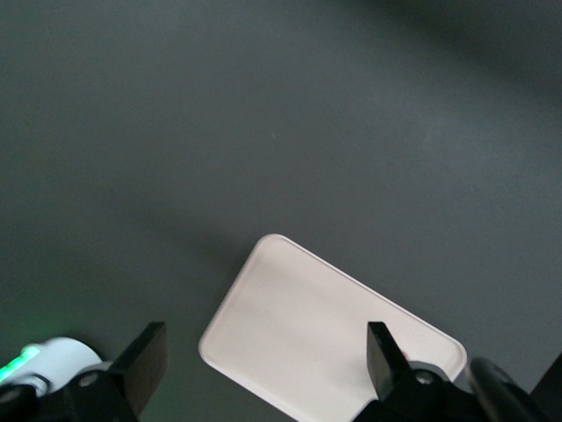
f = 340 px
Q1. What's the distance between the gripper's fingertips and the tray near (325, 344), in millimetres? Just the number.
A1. 442

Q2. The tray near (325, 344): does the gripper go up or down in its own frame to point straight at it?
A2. down

